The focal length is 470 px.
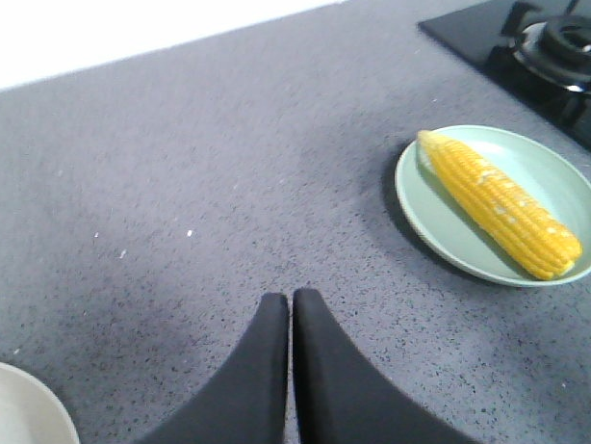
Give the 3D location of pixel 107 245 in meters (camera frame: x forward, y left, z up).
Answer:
(0.410, 0.161, -0.020)

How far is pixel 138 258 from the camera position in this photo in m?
0.41

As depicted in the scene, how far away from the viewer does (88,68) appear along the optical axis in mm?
552

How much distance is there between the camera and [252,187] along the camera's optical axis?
18.39 inches

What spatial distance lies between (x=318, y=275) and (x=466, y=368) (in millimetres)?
134

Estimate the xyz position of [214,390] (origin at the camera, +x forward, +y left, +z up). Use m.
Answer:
(0.073, 0.012, -0.025)

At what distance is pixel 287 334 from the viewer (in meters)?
0.09

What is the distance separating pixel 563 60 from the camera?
2.062 feet

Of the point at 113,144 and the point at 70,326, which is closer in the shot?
the point at 70,326

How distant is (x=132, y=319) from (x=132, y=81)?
0.30m

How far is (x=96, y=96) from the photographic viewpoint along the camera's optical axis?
0.52m

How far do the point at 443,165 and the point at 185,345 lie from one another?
283 millimetres

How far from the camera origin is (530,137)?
0.56 metres

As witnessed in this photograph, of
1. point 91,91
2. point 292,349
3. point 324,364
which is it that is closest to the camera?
point 324,364

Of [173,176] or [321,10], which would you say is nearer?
[173,176]

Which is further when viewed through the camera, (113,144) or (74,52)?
(74,52)

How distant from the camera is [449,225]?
45.0 centimetres

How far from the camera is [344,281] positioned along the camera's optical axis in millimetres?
411

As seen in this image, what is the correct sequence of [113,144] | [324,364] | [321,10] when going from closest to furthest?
1. [324,364]
2. [113,144]
3. [321,10]

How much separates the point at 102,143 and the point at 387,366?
1.134ft

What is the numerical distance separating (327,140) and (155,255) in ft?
0.74

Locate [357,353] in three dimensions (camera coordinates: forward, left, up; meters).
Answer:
(0.089, -0.011, -0.024)

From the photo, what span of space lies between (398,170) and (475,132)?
0.12 m
